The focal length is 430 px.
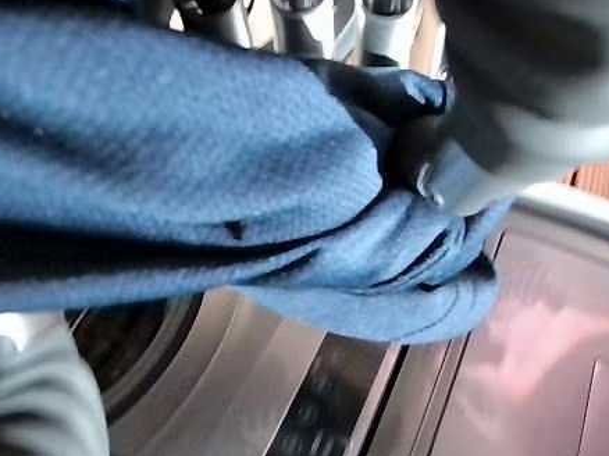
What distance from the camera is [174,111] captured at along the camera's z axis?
3.28 inches

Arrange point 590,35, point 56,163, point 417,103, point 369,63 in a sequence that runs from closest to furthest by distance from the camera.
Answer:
point 590,35, point 56,163, point 417,103, point 369,63

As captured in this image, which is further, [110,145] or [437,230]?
[437,230]

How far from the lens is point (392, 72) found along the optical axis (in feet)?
0.35

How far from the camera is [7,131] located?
0.260 ft

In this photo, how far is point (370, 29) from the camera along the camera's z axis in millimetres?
155

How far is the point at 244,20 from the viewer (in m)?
0.12

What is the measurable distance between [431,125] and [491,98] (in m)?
0.03

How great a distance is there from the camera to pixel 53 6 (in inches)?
2.92

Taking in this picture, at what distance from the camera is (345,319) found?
0.13 m

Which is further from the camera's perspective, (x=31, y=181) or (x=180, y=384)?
(x=180, y=384)

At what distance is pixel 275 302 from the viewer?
0.394ft

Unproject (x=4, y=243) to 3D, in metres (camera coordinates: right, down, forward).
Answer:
(-0.061, 0.003, 0.092)

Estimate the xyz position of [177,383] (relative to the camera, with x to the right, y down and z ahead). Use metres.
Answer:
(-0.109, 0.133, 0.383)

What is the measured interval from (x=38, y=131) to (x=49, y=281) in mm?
30

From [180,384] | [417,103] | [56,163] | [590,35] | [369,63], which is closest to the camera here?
[590,35]

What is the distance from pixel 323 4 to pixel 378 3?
19 mm

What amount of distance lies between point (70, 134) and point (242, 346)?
336mm

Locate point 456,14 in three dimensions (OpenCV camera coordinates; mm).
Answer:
(21, -30, 60)

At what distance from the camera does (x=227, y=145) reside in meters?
0.09
